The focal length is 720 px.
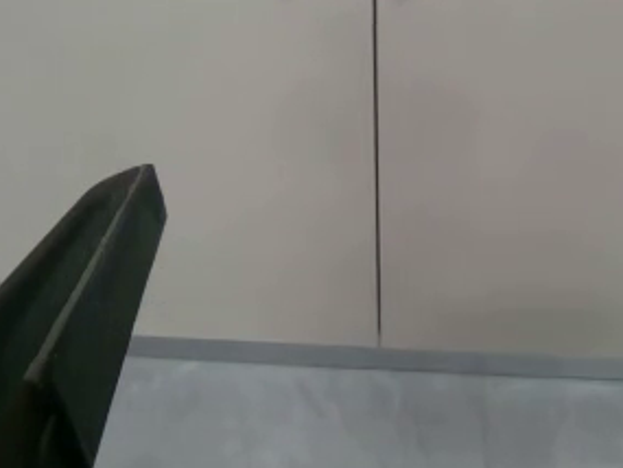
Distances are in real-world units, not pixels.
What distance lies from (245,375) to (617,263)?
44.1 centimetres

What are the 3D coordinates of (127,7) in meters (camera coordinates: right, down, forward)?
(-0.127, -0.157, 0.502)

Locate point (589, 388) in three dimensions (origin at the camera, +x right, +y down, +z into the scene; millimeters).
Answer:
(317, 176, 791)

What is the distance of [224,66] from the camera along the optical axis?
0.524 metres

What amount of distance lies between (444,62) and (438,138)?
0.218 ft

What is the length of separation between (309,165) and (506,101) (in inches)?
6.45

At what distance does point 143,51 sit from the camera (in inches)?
20.69

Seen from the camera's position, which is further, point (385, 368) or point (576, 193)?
point (385, 368)

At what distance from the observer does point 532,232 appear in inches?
23.31

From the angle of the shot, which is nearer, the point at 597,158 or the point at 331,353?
the point at 597,158

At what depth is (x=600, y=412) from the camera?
76.7cm

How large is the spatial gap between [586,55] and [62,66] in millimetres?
382

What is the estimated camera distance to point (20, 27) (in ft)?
1.729

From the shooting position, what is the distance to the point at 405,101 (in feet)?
1.710

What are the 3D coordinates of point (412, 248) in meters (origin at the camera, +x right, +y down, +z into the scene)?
(0.089, 0.012, 0.625)

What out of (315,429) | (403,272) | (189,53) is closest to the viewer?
(189,53)

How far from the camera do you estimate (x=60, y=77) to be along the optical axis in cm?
55.2

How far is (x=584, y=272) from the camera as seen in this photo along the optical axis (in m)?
0.615

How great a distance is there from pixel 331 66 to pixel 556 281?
0.943ft

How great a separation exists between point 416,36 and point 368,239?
20.2cm

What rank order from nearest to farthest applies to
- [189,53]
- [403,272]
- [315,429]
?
[189,53] < [403,272] < [315,429]

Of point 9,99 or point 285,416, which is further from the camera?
point 285,416

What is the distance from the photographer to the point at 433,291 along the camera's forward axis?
0.661m
